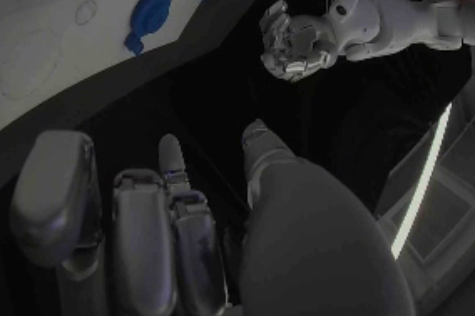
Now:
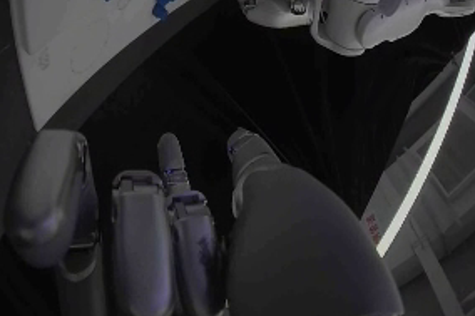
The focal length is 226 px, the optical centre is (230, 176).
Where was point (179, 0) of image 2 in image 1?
[160, 37]
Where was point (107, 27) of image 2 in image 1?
[59, 45]
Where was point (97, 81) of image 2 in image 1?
[46, 116]
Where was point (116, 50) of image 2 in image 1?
[72, 82]
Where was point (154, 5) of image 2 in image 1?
[128, 34]
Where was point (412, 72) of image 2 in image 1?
[392, 142]
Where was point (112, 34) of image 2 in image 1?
[67, 57]
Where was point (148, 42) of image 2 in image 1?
[117, 82]
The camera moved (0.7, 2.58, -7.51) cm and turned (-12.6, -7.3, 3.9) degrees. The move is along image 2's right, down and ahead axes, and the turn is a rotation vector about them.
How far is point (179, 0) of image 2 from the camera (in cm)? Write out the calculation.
In image 1: (160, 37)
Lens distortion: too large to triangulate
Estimated depth ≈ 37.6 cm
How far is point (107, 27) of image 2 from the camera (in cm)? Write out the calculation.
In image 1: (59, 45)
Lens distortion: too large to triangulate
Estimated depth ≈ 22.4 cm
